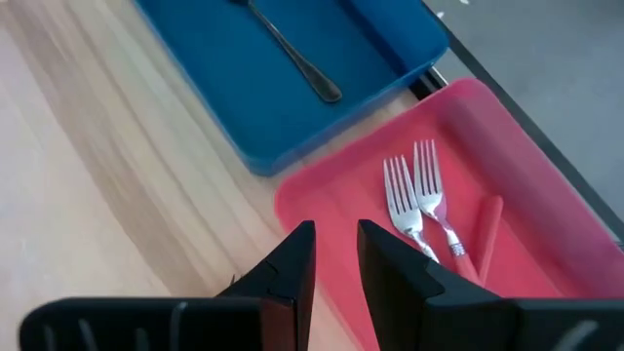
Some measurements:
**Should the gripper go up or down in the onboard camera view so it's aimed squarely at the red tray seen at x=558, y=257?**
Down

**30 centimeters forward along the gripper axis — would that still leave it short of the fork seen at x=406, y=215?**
No

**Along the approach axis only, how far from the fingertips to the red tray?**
Approx. 11.8 centimeters

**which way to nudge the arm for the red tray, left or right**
Right

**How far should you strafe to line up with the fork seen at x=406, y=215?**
Right by 6.8 centimeters

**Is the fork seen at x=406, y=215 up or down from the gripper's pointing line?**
Down

